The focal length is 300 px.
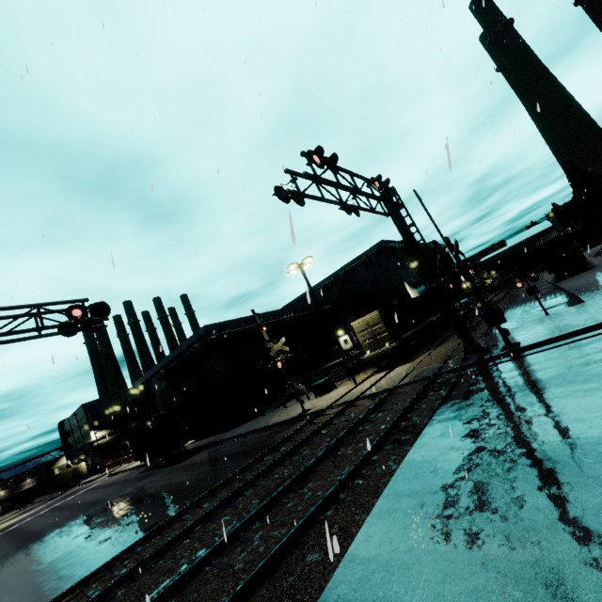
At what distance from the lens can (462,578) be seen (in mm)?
3639

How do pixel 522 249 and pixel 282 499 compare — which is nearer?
pixel 282 499

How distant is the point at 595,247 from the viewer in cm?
4981

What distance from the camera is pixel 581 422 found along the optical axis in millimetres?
5594

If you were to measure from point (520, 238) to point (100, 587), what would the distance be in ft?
310

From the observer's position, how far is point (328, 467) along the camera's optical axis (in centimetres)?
880

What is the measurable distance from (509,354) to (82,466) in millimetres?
82860

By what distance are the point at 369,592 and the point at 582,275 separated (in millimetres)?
29621

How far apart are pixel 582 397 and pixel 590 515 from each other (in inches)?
148

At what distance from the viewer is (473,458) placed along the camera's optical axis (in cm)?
605

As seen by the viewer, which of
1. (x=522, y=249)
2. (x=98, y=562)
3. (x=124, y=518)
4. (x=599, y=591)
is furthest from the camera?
(x=522, y=249)

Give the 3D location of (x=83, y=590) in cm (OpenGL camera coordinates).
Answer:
(-573, -760, -791)

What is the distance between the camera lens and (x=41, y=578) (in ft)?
36.9

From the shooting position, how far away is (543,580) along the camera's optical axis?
320cm

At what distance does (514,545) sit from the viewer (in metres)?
3.77

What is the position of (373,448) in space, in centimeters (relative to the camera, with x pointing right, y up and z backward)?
(200, -404, -827)

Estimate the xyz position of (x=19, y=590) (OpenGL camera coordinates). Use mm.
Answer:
(-10339, -10615, -11047)

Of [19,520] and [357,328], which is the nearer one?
[357,328]

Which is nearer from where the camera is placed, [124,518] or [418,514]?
[418,514]

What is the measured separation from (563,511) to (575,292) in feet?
62.8

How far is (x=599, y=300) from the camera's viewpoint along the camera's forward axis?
42.8 ft

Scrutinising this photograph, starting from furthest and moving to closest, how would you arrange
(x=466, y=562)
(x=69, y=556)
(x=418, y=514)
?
(x=69, y=556) → (x=418, y=514) → (x=466, y=562)

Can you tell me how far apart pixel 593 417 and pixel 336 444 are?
6813mm
